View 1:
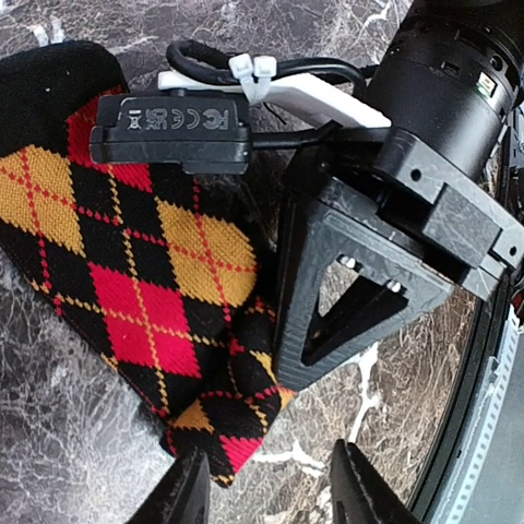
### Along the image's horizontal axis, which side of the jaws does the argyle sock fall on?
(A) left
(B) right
A

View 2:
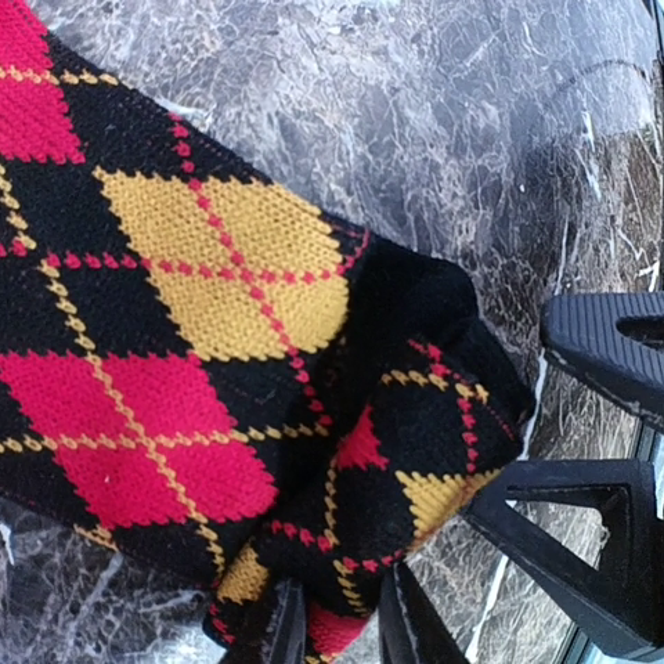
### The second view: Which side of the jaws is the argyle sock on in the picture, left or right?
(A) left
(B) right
A

